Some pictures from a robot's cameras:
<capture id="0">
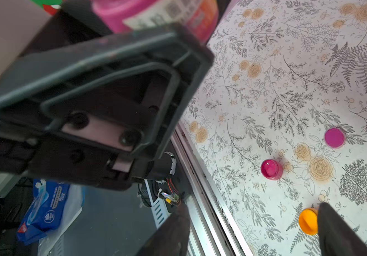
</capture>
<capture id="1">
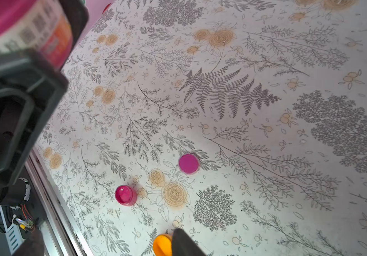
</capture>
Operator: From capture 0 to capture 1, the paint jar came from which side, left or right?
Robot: right
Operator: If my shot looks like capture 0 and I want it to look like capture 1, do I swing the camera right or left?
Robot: right
